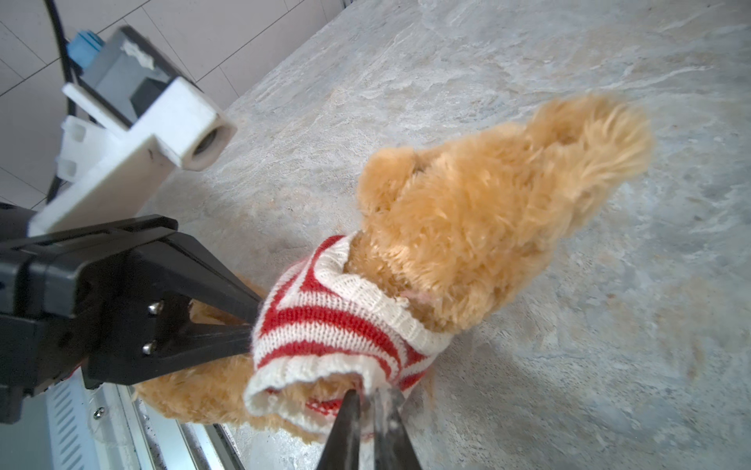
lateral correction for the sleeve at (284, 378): left 1in
